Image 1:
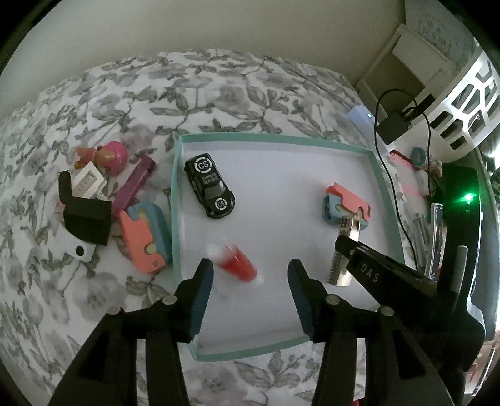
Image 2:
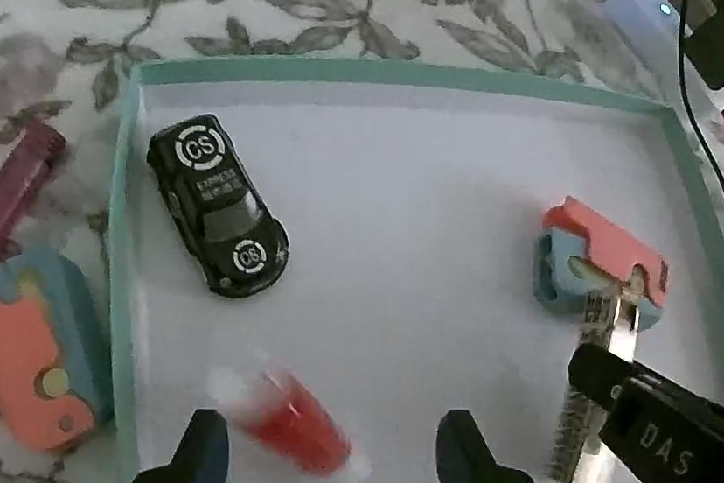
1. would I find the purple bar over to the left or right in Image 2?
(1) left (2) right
(1)
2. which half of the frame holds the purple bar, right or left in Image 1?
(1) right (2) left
(2)
